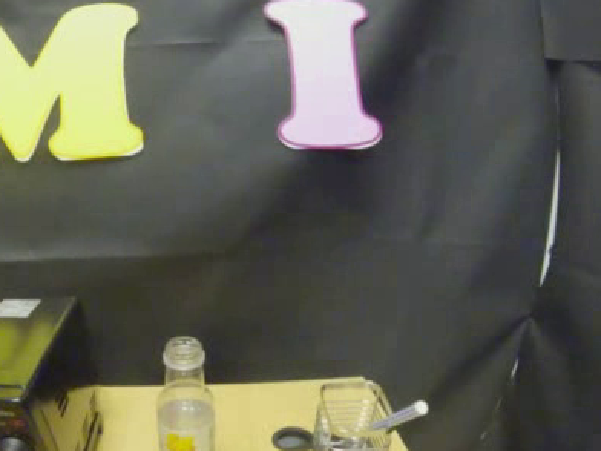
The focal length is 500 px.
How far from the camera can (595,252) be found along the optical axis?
0.736 metres

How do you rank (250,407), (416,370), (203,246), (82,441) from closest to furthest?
1. (82,441)
2. (250,407)
3. (203,246)
4. (416,370)

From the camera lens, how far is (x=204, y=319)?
30.33 inches

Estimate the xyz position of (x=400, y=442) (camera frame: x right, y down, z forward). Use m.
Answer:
(0.145, 0.307, 0.574)

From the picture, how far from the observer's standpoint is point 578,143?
76.8 cm

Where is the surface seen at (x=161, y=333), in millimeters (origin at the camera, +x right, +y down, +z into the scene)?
(-223, 198, 757)

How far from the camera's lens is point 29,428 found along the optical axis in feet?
1.051

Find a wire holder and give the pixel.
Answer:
[350,433]

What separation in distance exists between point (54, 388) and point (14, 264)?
1.294ft

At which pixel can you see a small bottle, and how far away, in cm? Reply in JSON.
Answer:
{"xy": [186, 414], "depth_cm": 43.7}

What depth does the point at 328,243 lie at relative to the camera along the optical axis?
2.617 ft

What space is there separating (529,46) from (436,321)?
2.040 feet

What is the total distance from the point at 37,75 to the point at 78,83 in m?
0.072

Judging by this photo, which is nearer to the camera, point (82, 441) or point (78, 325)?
point (82, 441)

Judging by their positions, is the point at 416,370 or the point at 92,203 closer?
the point at 92,203

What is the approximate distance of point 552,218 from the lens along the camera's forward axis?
0.856 metres

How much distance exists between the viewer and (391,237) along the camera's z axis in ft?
2.686

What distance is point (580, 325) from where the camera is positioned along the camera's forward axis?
0.757 metres

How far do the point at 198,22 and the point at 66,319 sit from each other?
0.551 meters
